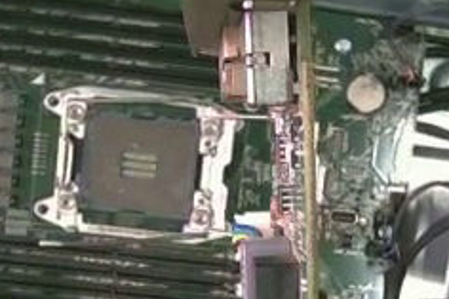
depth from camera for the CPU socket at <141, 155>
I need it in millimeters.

About 389 mm.

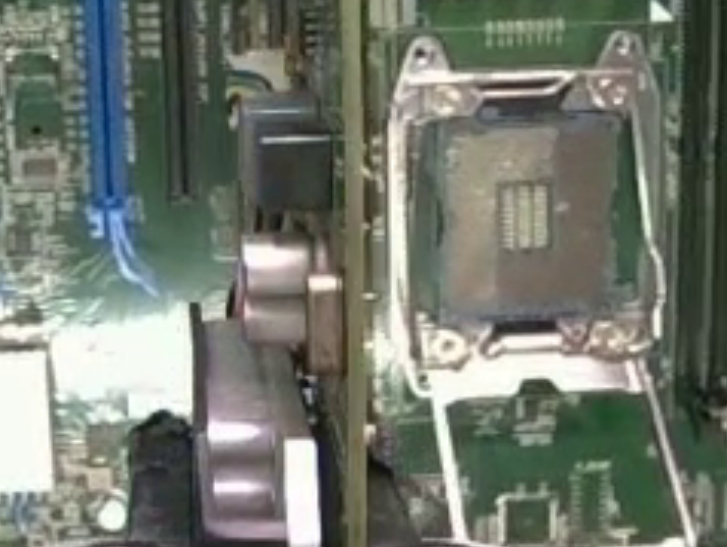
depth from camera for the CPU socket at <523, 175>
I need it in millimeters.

About 334 mm.

